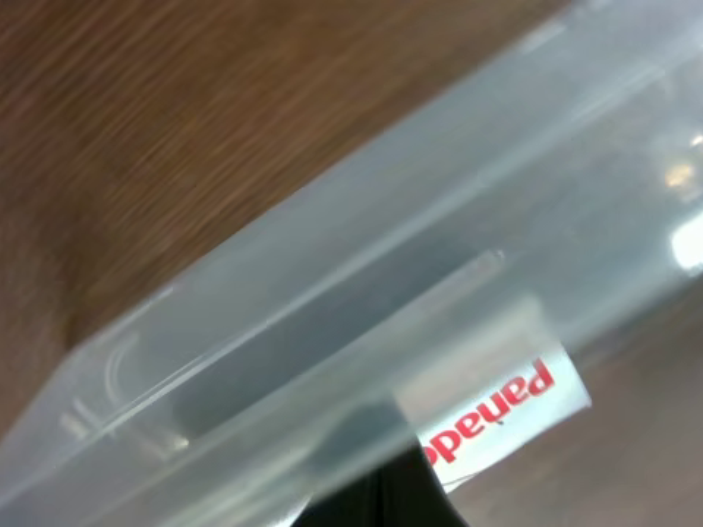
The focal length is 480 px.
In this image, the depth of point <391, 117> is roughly 0.12 m.
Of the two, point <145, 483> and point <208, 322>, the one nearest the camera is point <208, 322>.
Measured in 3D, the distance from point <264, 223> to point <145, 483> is 0.10 m.
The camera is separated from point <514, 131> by 0.13 m.
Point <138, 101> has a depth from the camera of 0.12 m.
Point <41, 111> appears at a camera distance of 0.11 m.
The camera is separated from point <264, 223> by 0.13 m.
